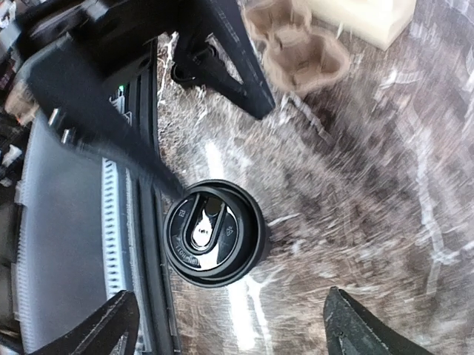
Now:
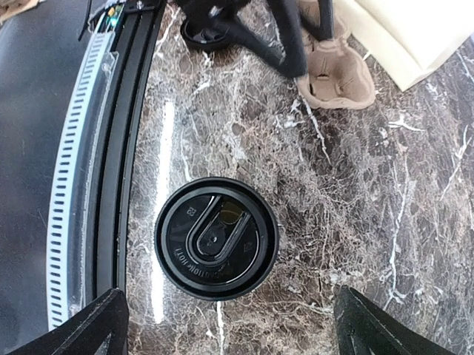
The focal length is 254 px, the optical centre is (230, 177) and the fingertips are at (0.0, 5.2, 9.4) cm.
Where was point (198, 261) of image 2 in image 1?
[194, 252]
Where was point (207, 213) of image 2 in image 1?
[193, 210]
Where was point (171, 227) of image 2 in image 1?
[171, 231]
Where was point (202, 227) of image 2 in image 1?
[192, 223]
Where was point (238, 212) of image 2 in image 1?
[219, 204]
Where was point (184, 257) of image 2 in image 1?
[182, 251]
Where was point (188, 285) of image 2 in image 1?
[194, 276]
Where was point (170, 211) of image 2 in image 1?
[170, 219]
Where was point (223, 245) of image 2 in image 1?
[212, 234]
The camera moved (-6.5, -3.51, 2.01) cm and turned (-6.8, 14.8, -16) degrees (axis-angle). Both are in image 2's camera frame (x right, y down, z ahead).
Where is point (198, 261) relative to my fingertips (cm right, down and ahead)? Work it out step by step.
In image 1: (194, 252)
Lens distortion: small
With the camera's turn undone = (194, 252) rotated by (6.8, -14.8, 16) degrees = (109, 202)
Shift in x = 109 - 198 = -89 px
Pixels from centre = 109 - 230 = -121 px
Depth = (focal length * move right - pixels from centre * move ahead) / shift = (254 * (-6.5) - (-121) * 2.01) / (-89) = (-1651 - (-243.21)) / (-89) = -1407.79 / (-89) = 15.8 cm
Right of the camera: about -2.0 cm
Down from the camera: about 5.4 cm
From the fingertips = (right, down, depth) - fingertips = (-2.0, 5.4, 15.8) - (0.0, 5.2, 9.4) = (-2.0, 0.2, 6.4) cm
Between the fingers? no
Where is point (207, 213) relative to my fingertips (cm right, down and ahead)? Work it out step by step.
In image 1: (193, 210)
Lens distortion: small
With the camera's turn undone = (193, 210) rotated by (6.8, -14.8, 16) degrees = (119, 159)
Shift in x = 119 - 207 = -88 px
Pixels from centre = 119 - 230 = -111 px
Depth = (focal length * move right - pixels from centre * move ahead) / shift = (254 * (-6.5) - (-111) * 2.01) / (-88) = (-1651 - (-223.11)) / (-88) = -1427.89 / (-88) = 16.2 cm
Right of the camera = (x - centre x) * depth / focal length = (207 - 230) * 16.2 / 254 = -1.5 cm
Down from the camera = (y - centre y) * depth / focal length = (213 - 177) * 16.2 / 254 = 2.3 cm
From the fingertips = (right, down, depth) - fingertips = (-1.5, 2.3, 16.2) - (0.0, 5.2, 9.4) = (-1.5, -2.9, 6.8) cm
Between the fingers? no
